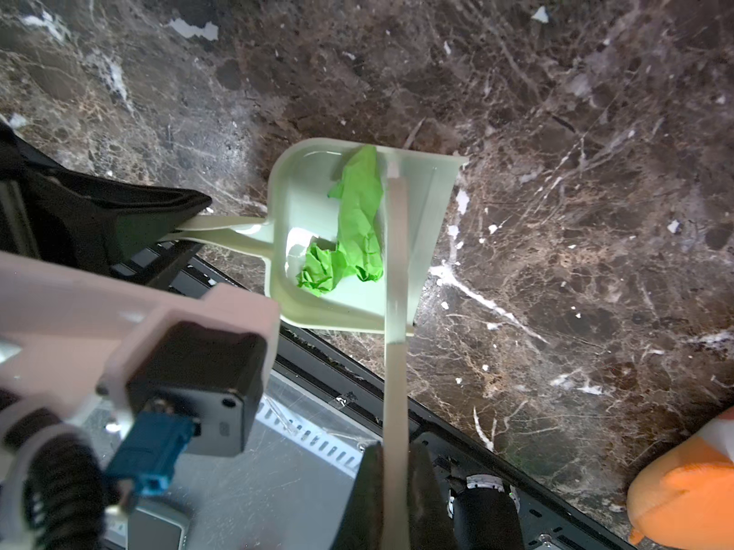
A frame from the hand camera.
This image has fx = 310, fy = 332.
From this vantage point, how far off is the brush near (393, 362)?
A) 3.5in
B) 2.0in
A

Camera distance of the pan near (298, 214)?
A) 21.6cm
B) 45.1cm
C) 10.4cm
A

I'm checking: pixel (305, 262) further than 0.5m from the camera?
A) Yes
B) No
B

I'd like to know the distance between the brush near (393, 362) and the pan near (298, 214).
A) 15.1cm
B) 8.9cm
A

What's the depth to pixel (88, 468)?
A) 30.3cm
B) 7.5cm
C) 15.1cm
B

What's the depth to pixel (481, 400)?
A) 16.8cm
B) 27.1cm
B

